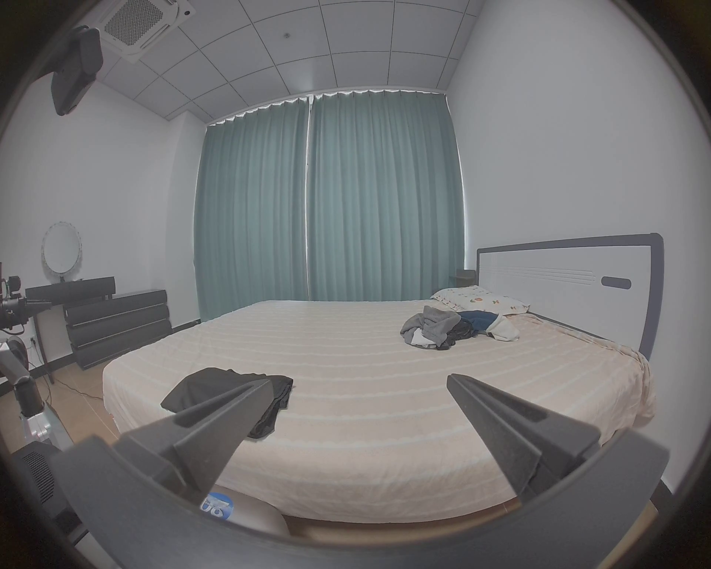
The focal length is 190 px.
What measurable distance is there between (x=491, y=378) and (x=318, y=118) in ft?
8.963

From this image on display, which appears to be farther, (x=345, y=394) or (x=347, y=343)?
(x=347, y=343)

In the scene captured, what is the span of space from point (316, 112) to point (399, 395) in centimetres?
275.4

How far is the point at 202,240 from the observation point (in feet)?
6.809

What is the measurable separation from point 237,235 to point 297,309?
136.8 centimetres

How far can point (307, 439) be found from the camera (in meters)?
0.302

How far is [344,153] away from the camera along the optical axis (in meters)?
1.845

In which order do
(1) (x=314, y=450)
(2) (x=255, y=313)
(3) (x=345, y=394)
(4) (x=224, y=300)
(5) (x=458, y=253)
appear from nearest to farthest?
1. (1) (x=314, y=450)
2. (3) (x=345, y=394)
3. (2) (x=255, y=313)
4. (5) (x=458, y=253)
5. (4) (x=224, y=300)

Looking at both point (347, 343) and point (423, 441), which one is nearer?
point (423, 441)

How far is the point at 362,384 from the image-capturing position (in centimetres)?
49.1

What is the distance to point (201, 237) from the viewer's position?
2.070 metres

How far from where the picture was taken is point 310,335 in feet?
2.846

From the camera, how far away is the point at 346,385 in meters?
0.493

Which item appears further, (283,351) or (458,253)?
(458,253)

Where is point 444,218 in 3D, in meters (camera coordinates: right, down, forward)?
(0.955, -0.702, 1.868)

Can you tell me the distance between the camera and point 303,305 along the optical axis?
1.587 m

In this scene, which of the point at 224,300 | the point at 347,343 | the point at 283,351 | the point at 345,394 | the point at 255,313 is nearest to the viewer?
the point at 345,394

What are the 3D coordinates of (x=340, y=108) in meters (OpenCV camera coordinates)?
(-0.172, -2.088, 1.777)

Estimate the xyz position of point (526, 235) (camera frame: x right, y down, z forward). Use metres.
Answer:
(1.106, -0.317, 0.960)

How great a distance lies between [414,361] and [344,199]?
1.768 metres

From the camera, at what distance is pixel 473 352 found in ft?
2.036

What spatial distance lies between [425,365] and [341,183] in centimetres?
190.6

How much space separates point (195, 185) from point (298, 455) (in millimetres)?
3146
